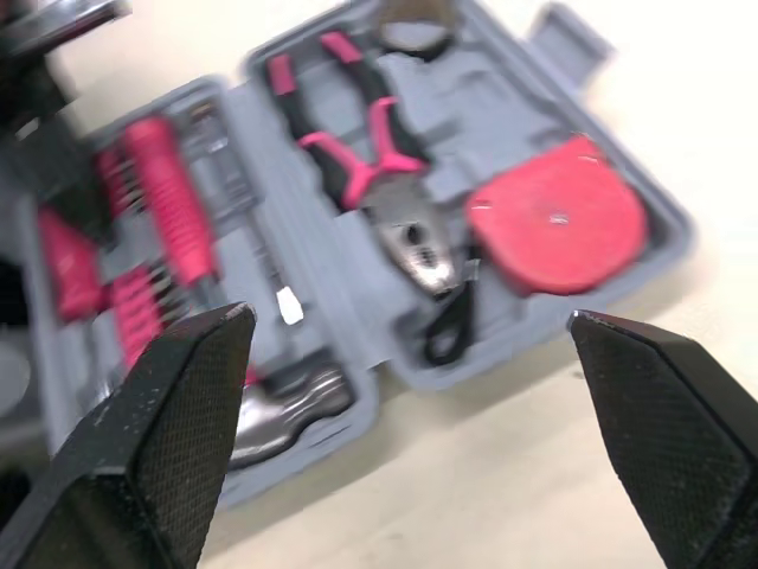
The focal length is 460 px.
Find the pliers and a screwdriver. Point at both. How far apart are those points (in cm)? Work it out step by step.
Pliers: at (385, 189), depth ≈ 19.4 cm
Screwdriver: at (206, 119), depth ≈ 23.8 cm
Gap across the image ≈ 10.3 cm
Depth gap = 23.8 - 19.4 = 4.4 cm
Total distance = √(gap across the image² + depth gap²) = √(10.3² + 4.4²) = 11.2 cm
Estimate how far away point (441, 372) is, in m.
0.163
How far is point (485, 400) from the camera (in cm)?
17.0
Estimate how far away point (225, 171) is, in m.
0.223
